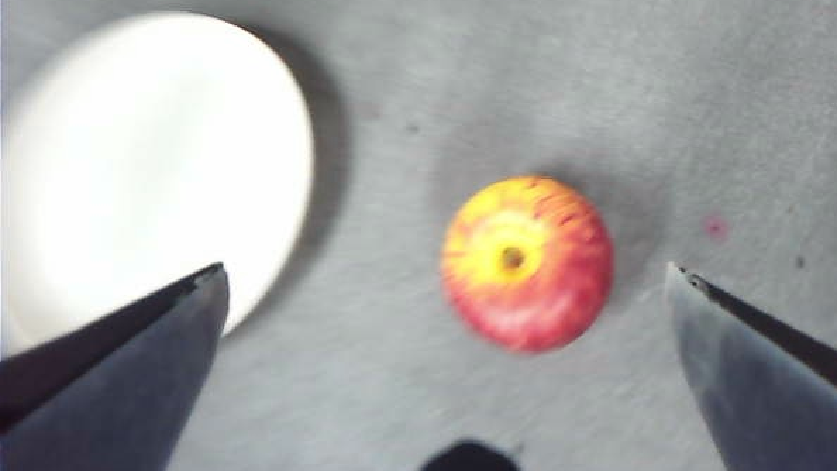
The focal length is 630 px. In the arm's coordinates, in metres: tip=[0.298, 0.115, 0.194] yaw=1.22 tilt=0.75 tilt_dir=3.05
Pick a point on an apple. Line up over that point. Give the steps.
Apple: at (527, 261)
Where the gripper would land: (530, 331)
Gap right in the image ≈ 0.000 m
Gap up in the image ≈ 0.027 m
Image right, in the arm's axes = (cos(yaw), sin(yaw)) = (cos(1.22), sin(1.22)) = (0.344, 0.939)
Image up, in the arm's axes = (-sin(yaw), cos(yaw)) = (-0.939, 0.344)
Move = gap right × image right + gap up × image up = 0.000 × (0.344, 0.939) + 0.027 × (-0.939, 0.344) = (-0.025, 0.009) m
Target = tip + move = (0.298, 0.115) + (-0.025, 0.009) = (0.273, 0.124) m
Distance to move = √((-0.025)² + 0.009²) = 0.027 m
Lined up to begin with (within 0.02 m)? 0.027 ≥ 0.02, so no
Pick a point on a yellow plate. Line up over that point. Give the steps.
Yellow plate: at (148, 165)
Where the gripper would land: (530, 331)
Gap right in the image ≈ -0.229 m
Gap up in the image ≈ 0.100 m
Image right, in the arm's axes = (cos(yaw), sin(yaw)) = (cos(1.22), sin(1.22)) = (0.344, 0.939)
Image up, in the arm's axes = (-sin(yaw), cos(yaw)) = (-0.939, 0.344)
Move = gap right × image right + gap up × image up = -0.229 × (0.344, 0.939) + 0.100 × (-0.939, 0.344) = (-0.173, -0.181) m
Target = tip + move = (0.298, 0.115) + (-0.173, -0.181) = (0.125, -0.066) m
Distance to move = √((-0.173)² + (-0.181)²) = 0.250 m
Lined up to begin with (within 0.02 m)? 0.250 ≥ 0.02, so no
